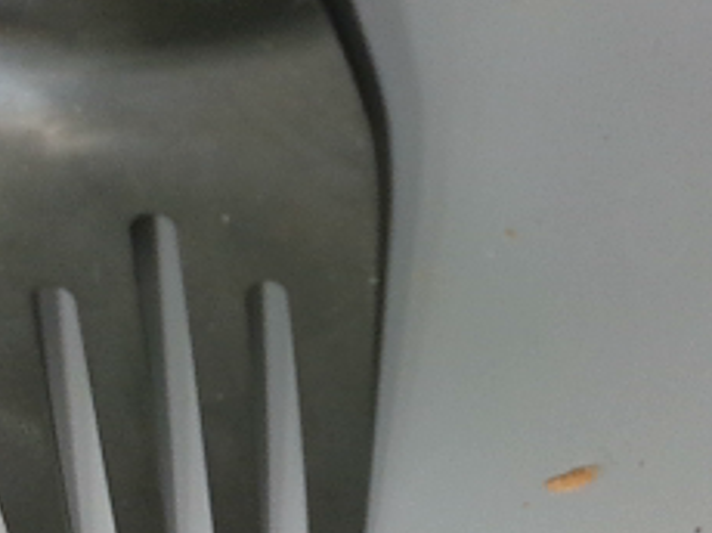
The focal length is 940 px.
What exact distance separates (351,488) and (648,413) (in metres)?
0.036

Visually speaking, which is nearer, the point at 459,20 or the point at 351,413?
the point at 459,20

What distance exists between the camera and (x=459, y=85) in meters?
0.087

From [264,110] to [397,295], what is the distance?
3.1cm

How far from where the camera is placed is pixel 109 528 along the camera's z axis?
11.5cm

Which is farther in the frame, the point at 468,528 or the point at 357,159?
the point at 468,528

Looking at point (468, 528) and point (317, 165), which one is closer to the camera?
point (317, 165)

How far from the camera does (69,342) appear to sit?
0.293 ft

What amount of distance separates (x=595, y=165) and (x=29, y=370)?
0.058 metres

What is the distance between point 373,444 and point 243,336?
0.091 ft

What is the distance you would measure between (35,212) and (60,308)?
12 mm

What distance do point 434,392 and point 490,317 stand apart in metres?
0.012

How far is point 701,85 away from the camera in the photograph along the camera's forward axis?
0.089 m

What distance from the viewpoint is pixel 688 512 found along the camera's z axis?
0.401ft

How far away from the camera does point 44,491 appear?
0.334 feet

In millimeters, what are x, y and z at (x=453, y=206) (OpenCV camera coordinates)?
(10, -6, 94)

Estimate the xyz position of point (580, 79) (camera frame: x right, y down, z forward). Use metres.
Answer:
(0.021, -0.017, 0.088)

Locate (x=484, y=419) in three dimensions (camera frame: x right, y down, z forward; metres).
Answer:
(0.015, 0.018, 0.111)

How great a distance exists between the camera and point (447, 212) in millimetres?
95

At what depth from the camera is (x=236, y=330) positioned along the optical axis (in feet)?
0.291

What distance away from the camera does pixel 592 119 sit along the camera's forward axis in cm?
9.0
